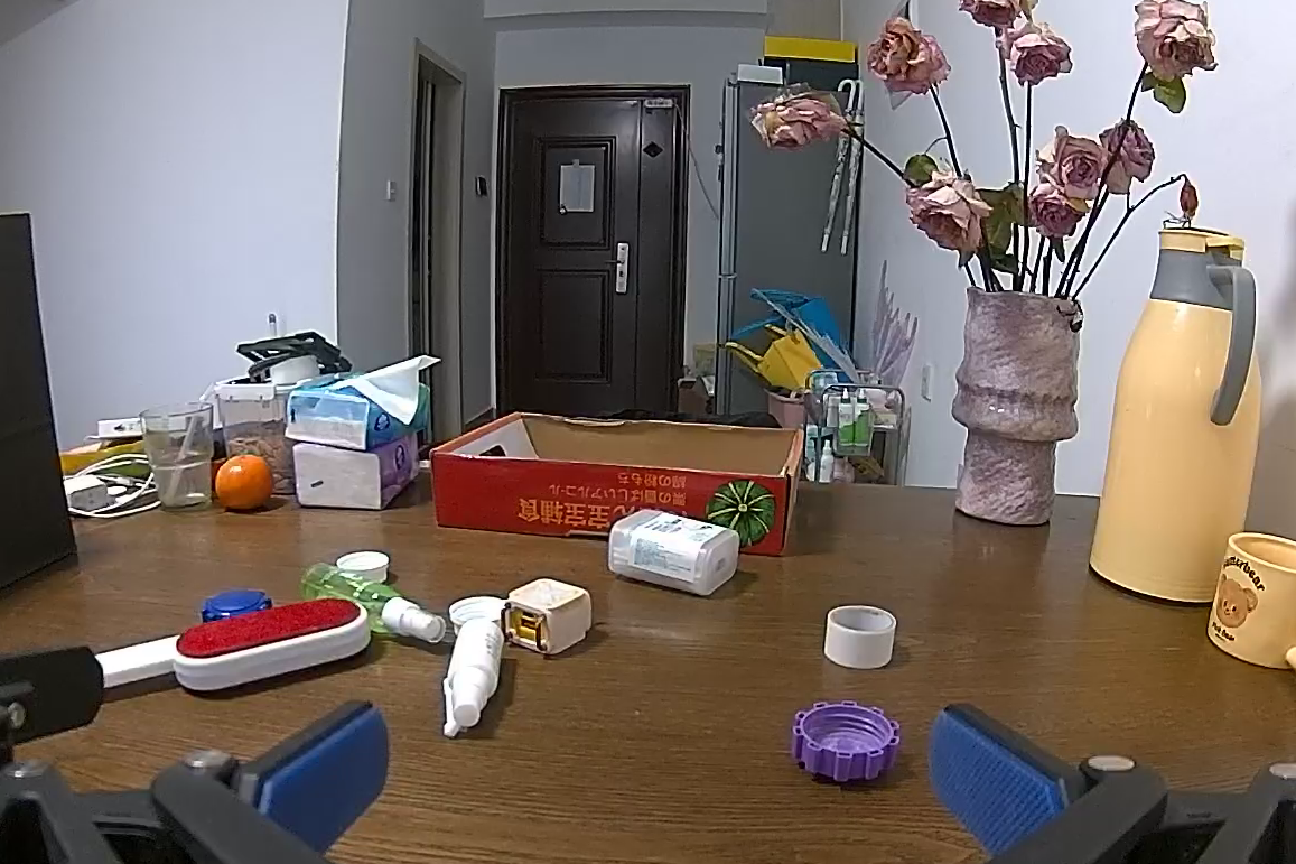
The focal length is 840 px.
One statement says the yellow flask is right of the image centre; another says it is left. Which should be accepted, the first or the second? the first
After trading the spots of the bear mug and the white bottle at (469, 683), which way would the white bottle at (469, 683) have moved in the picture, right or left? right
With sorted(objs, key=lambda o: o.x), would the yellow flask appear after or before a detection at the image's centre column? after
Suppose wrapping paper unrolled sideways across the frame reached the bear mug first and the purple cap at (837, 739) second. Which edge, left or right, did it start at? right
